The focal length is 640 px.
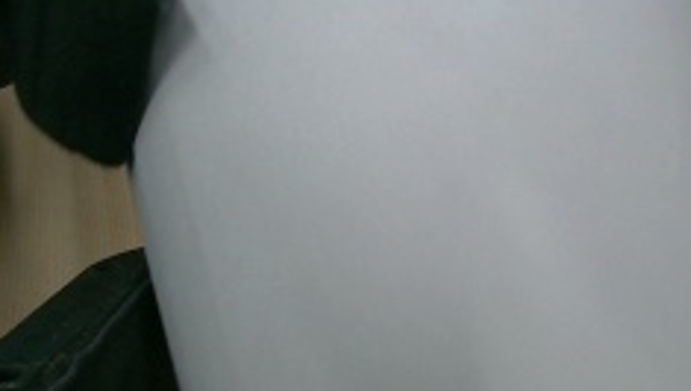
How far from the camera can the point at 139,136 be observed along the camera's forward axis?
0.226ft

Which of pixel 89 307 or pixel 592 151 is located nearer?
pixel 592 151

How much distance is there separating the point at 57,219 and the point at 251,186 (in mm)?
245

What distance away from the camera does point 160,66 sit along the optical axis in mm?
65

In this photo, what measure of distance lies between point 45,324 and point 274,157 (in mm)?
33

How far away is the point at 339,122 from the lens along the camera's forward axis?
0.060 m

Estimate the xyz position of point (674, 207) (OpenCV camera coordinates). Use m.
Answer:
(0.030, 0.001, 0.056)

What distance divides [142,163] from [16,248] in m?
0.230

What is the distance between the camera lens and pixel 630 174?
55 mm

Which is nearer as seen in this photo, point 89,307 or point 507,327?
point 507,327

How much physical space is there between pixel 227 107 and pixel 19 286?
0.229m

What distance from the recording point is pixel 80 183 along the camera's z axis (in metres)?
0.295

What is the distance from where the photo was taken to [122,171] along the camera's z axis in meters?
0.302

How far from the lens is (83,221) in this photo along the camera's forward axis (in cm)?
27.9

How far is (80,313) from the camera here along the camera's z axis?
2.89 inches

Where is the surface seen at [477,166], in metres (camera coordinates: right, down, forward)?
(0.011, -0.002, 0.054)

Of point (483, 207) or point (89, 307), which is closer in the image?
point (483, 207)

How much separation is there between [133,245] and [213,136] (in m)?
0.219

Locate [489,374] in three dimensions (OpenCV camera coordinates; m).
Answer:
(0.012, 0.015, 0.053)

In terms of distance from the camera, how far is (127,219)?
280 millimetres

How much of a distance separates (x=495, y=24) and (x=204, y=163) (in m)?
0.031
